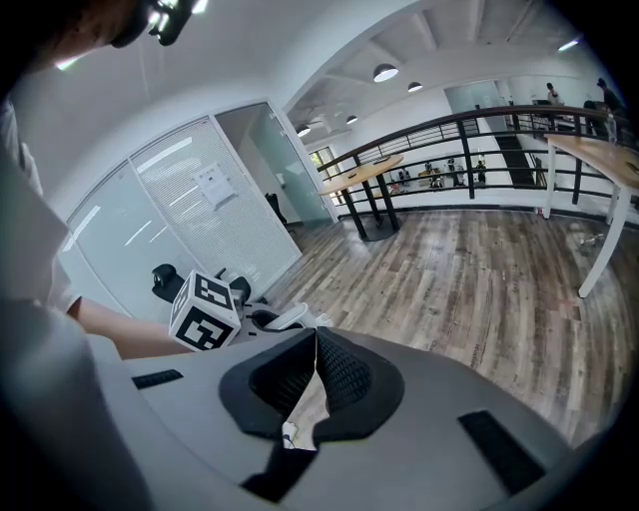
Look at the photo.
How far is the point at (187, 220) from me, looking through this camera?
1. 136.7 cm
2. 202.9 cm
1
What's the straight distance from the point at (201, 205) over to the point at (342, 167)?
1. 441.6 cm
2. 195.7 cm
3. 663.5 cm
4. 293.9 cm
3
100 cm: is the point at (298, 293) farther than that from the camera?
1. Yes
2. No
1
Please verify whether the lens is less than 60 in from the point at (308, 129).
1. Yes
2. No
2
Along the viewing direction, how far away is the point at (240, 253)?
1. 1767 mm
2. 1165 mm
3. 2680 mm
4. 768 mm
1
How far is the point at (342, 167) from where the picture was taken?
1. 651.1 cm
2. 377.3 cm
1
